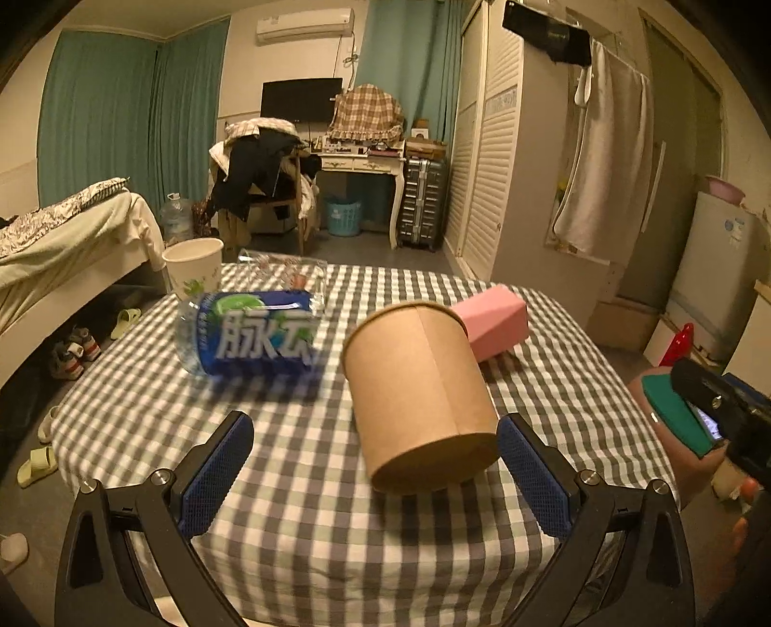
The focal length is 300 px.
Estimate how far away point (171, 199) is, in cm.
193.6
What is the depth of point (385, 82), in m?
1.851
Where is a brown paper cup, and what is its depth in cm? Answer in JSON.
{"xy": [427, 421], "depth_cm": 12.2}
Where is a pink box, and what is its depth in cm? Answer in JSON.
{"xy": [494, 316], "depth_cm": 24.1}
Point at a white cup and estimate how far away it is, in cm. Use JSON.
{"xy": [193, 262], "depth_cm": 24.8}
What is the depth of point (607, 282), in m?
1.101
